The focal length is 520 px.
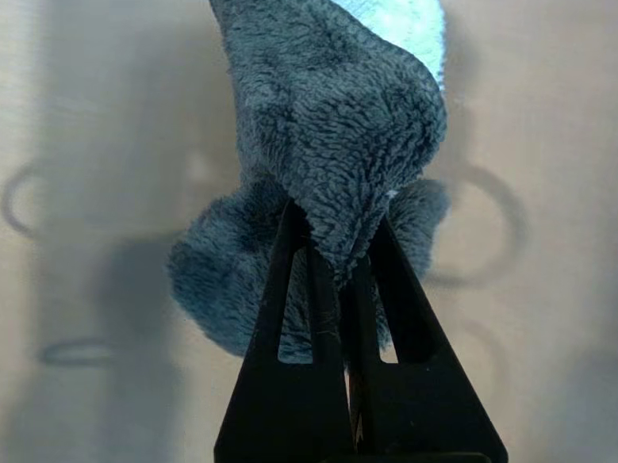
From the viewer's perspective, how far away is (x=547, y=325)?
1.137ft

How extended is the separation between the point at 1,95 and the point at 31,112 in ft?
0.055

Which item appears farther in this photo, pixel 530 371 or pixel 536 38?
pixel 530 371

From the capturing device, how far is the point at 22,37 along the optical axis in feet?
0.852

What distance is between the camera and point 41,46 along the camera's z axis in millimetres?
262

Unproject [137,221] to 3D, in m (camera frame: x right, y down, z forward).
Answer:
(-0.101, -0.006, 0.302)

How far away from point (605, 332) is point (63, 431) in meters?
0.375

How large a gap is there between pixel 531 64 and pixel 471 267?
122 millimetres

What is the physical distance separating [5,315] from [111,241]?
3.51 inches

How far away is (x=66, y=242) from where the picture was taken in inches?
12.03

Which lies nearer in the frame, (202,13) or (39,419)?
(202,13)

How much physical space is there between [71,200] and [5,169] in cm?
3.9

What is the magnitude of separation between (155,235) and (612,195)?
0.270 meters

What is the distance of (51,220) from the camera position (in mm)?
300

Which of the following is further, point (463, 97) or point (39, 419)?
point (39, 419)

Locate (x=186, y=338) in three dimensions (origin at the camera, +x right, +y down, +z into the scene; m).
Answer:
(-0.079, 0.070, 0.336)

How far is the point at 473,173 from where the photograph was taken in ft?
0.994

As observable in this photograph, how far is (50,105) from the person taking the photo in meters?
0.274

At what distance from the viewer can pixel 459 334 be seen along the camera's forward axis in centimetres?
34.6

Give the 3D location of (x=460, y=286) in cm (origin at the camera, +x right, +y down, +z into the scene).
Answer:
(9.6, 3.5, 33.2)

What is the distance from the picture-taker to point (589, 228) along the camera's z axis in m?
0.321
